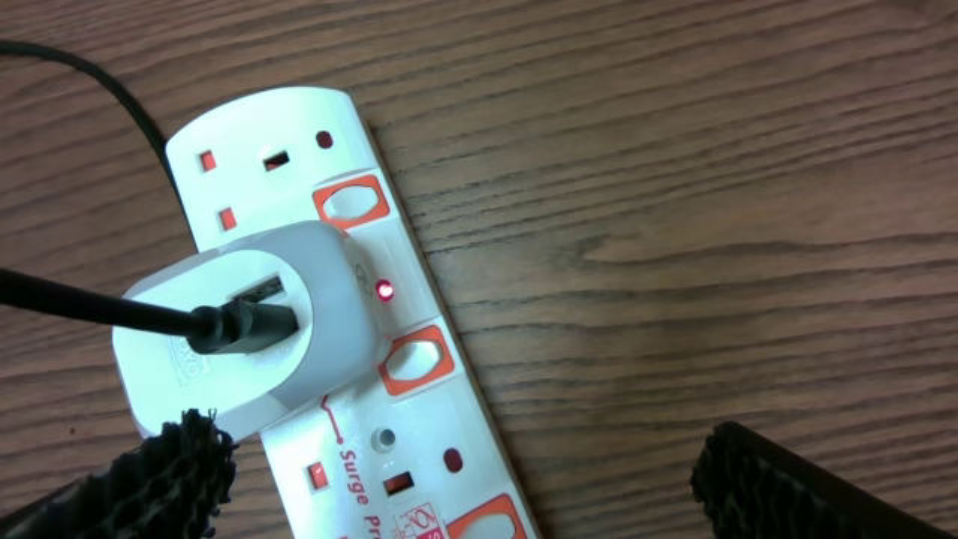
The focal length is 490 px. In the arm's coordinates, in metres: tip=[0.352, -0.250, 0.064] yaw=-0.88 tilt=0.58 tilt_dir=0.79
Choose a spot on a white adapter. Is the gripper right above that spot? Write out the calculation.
White adapter: at (255, 387)
Where the gripper would land: (485, 408)
Error right in the picture ≈ -0.053 m
Error up in the picture ≈ 0.009 m
Picture right, in the arm's axes = (cos(yaw), sin(yaw)) = (cos(-0.88), sin(-0.88)) = (0.637, -0.771)
Picture up, in the arm's axes = (-sin(yaw), cos(yaw)) = (0.771, 0.637)
Move = error right × picture right + error up × picture up = -0.053 × (0.637, -0.771) + 0.009 × (0.771, 0.637) = (-0.027, 0.047) m
Target = tip + move = (0.352, -0.250) + (-0.027, 0.047) = (0.325, -0.203) m
Distance to move = √((-0.027)² + 0.047²) = 0.054 m
Lined up (within 0.02 m)? 0.054 ≥ 0.02, so no
